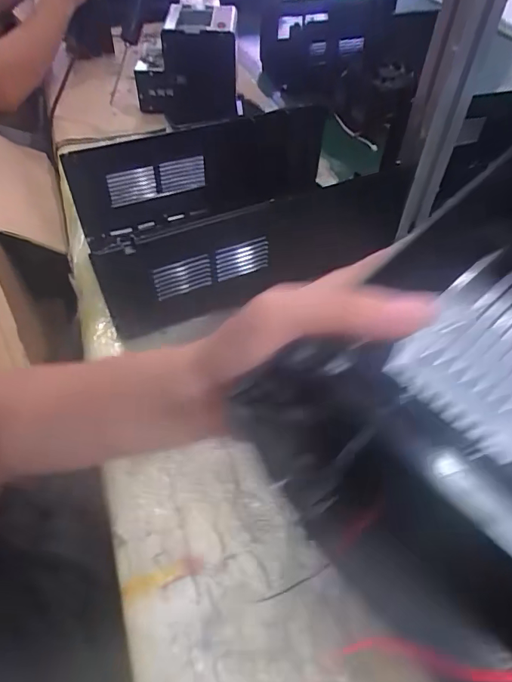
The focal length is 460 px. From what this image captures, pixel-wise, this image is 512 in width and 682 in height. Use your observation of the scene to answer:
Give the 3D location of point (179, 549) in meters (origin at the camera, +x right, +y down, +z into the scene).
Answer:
(-0.061, 0.167, 0.371)

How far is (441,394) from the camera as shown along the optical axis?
20.7cm

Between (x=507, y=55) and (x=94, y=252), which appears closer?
(x=94, y=252)

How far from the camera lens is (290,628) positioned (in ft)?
1.11

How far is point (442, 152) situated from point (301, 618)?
498mm

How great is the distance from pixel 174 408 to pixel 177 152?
0.41m

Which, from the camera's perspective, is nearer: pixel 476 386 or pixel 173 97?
pixel 476 386

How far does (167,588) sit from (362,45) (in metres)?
1.11

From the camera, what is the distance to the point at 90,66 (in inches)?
39.78

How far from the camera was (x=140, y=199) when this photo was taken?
1.972 ft

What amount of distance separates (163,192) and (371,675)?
55.0 centimetres

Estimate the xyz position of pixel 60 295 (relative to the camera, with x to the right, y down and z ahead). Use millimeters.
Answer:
(-456, -106, 1081)

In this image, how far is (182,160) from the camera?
0.56m

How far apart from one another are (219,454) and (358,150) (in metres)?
0.72

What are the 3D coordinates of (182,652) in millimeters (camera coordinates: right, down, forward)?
(-52, 220, 329)

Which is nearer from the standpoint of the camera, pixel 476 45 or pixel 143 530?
pixel 143 530

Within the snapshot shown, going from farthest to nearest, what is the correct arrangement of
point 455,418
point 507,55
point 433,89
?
point 507,55, point 433,89, point 455,418

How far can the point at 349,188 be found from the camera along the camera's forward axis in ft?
1.57

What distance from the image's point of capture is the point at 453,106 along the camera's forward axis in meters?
0.47

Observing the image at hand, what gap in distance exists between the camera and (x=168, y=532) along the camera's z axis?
379 mm

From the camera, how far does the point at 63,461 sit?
316mm

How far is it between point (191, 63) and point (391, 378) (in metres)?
0.78

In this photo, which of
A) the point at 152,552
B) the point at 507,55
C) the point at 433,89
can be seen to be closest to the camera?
the point at 152,552
